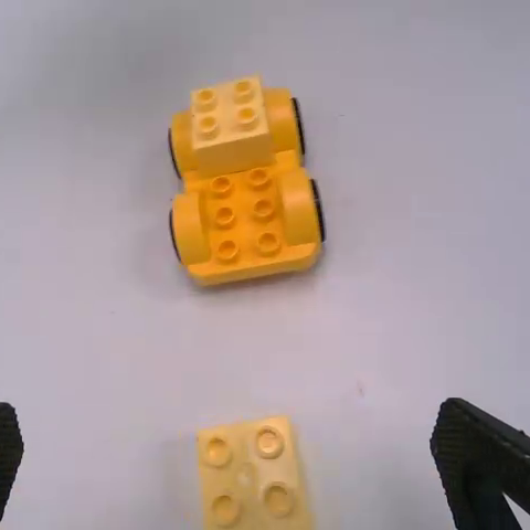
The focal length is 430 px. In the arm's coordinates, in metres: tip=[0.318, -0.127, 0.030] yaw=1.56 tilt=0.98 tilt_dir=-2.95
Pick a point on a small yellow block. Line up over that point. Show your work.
Small yellow block: at (252, 479)
Spot straight below the gripper: (271, 448)
Gap right in the image ≈ -0.007 m
Gap up in the image ≈ -0.009 m
Image right, in the arm's axes = (cos(yaw), sin(yaw)) = (cos(1.56), sin(1.56)) = (0.011, 1.000)
Image up, in the arm's axes = (-sin(yaw), cos(yaw)) = (-1.000, 0.011)
Move = gap right × image right + gap up × image up = -0.007 × (0.011, 1.000) + (-0.009) × (-1.000, 0.011) = (0.009, -0.007) m
Target = tip + move = (0.318, -0.127) + (0.009, -0.007) = (0.327, -0.134) m
Distance to move = √(0.009² + (-0.007)²) = 0.011 m
Already lined up (within 0.02 m)? 0.011 < 0.02, so yes
